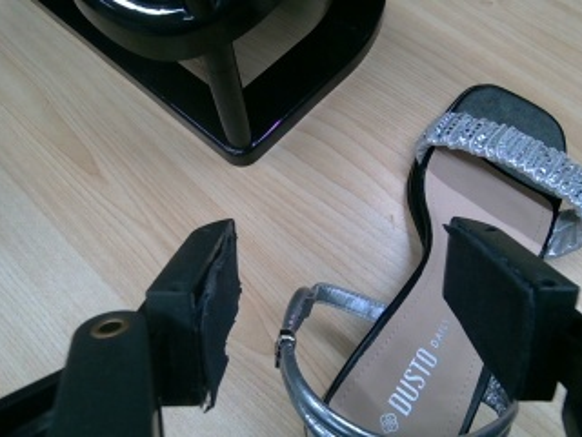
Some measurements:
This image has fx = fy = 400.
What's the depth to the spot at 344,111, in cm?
Roughly 26.4 cm.
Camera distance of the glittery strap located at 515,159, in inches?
Estimated at 7.6 in.
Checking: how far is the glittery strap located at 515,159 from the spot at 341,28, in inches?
Roughly 6.1 in.
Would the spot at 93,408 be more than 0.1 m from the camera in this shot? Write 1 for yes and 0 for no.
0
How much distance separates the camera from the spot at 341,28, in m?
0.277 m.
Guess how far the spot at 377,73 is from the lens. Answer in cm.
27.5 cm or so.
